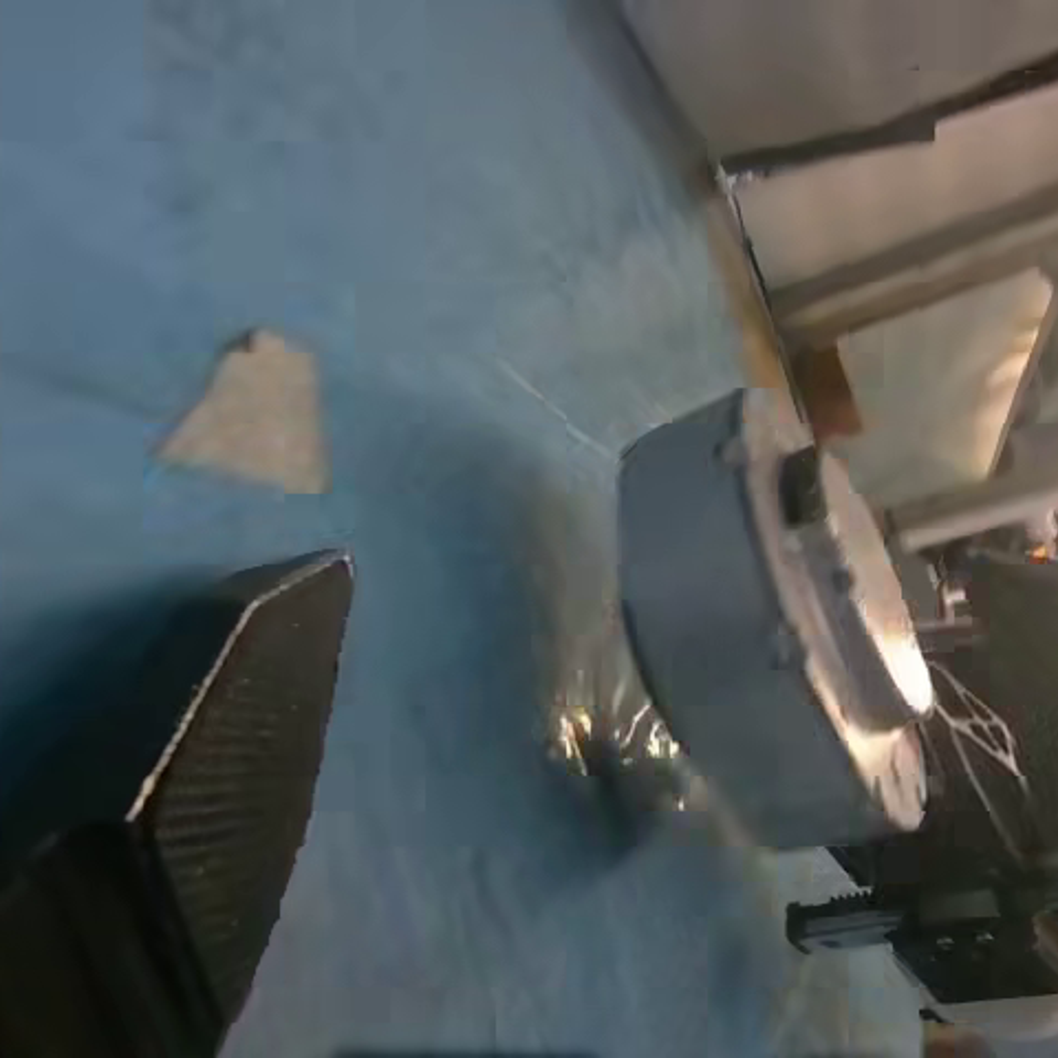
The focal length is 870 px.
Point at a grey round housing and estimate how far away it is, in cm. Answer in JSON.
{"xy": [779, 660], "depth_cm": 13.9}
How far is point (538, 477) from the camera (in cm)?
21.3
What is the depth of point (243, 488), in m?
0.12
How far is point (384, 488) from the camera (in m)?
0.15
